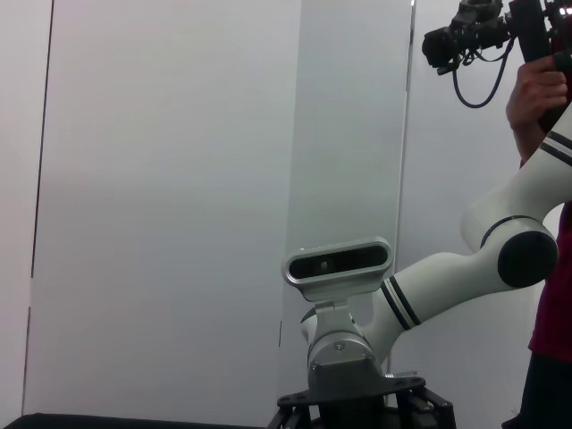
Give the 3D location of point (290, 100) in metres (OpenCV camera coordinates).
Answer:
(0.018, -0.193, 0.904)

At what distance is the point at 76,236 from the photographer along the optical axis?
0.879 metres

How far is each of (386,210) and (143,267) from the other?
80.6 cm

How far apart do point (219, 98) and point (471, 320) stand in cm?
100.1

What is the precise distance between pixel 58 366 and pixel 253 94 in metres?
0.537

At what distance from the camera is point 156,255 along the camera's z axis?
0.887m

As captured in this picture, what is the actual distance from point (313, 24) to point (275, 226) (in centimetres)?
82.8

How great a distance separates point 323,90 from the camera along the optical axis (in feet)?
4.906

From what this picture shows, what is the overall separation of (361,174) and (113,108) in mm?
783

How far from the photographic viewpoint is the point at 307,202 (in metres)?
1.487

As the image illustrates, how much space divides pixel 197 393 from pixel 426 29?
114.6 centimetres

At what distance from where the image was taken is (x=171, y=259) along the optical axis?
88.8 centimetres

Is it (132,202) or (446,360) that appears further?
(446,360)

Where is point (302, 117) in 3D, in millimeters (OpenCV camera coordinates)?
(61, -273, 1492)

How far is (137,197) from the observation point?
88.7cm

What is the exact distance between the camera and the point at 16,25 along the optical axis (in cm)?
78.9

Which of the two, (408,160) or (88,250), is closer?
(88,250)

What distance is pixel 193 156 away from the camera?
89.4 centimetres

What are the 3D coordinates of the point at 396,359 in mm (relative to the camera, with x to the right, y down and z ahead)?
(316, 389, 1489)

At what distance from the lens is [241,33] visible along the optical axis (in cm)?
90.2
